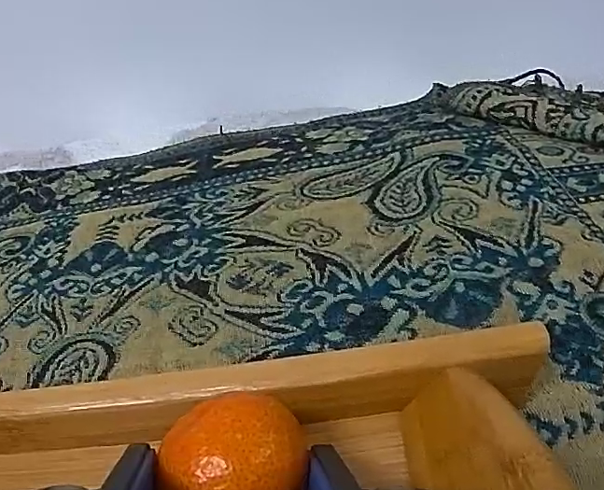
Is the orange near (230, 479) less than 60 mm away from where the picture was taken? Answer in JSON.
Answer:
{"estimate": false}
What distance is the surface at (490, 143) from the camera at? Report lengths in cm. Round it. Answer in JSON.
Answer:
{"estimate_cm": 35}
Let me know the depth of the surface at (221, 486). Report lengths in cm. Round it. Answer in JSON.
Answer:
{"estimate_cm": 13}
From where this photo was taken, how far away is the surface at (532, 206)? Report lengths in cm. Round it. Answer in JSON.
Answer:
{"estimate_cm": 29}
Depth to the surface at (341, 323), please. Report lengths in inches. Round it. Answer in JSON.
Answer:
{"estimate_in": 10}
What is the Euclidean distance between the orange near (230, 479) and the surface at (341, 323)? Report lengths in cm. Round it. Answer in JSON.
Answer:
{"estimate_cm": 12}
